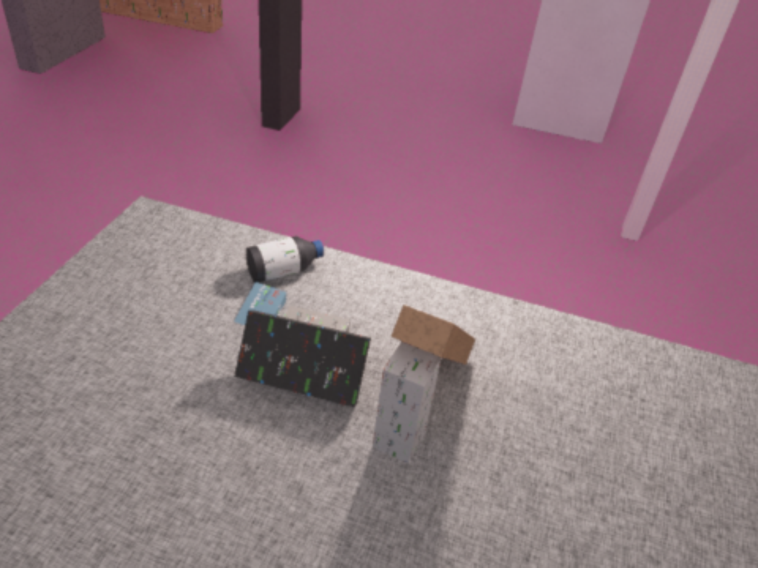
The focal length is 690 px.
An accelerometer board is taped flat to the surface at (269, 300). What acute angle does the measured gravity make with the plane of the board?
75°

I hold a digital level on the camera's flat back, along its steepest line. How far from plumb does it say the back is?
40°

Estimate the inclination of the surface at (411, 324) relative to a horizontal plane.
45°

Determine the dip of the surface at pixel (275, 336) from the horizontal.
50°

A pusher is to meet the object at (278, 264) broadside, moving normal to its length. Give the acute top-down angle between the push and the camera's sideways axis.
58°

